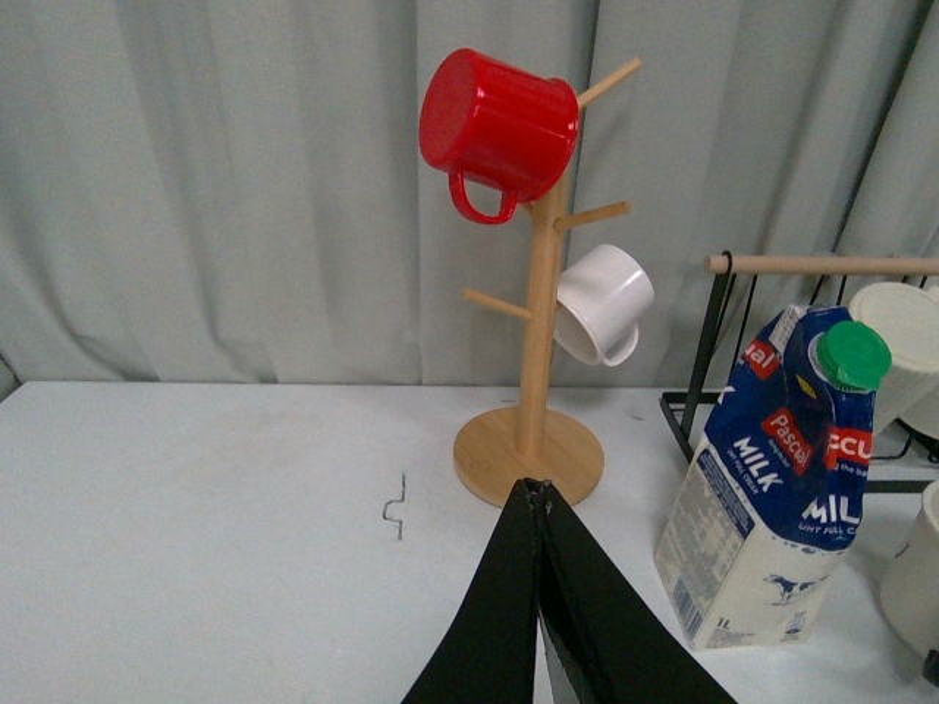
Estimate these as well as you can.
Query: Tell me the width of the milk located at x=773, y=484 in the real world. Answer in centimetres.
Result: about 9.7 centimetres
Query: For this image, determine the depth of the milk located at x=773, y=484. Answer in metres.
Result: about 0.304 metres
